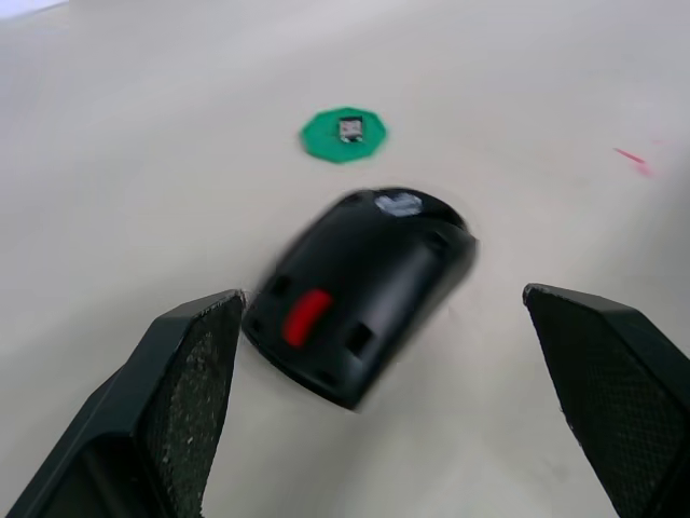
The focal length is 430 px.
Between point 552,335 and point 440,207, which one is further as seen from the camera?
point 440,207

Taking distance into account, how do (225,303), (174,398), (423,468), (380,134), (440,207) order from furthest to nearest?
(380,134), (440,207), (423,468), (225,303), (174,398)

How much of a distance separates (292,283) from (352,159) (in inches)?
4.14

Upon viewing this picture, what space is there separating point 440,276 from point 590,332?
8.1 cm

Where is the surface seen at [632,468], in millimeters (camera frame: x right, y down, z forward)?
(45, 33, 66)

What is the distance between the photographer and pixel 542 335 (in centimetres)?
9.7

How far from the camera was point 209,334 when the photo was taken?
0.261ft

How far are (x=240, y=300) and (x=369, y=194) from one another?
0.315 feet

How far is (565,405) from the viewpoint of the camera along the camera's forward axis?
0.284 feet

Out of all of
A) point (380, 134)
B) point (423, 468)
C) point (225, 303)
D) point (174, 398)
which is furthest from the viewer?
point (380, 134)

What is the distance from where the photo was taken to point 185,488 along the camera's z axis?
2.61 inches

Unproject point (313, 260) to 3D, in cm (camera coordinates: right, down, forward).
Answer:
(-1.2, 0.1, 15.9)

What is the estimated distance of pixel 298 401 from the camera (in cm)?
15.4

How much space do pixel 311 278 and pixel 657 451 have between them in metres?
0.110

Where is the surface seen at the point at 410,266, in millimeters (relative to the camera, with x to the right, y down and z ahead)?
(23, 3, 153)

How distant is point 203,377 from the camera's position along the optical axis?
0.245 feet

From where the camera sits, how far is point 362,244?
0.158 meters

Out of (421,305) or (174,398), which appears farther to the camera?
(421,305)

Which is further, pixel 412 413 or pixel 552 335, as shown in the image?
pixel 412 413

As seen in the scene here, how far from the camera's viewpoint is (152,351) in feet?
0.216

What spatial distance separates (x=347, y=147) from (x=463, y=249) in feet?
0.348

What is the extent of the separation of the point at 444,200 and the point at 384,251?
0.071m

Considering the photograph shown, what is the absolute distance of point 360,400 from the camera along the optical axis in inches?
5.44
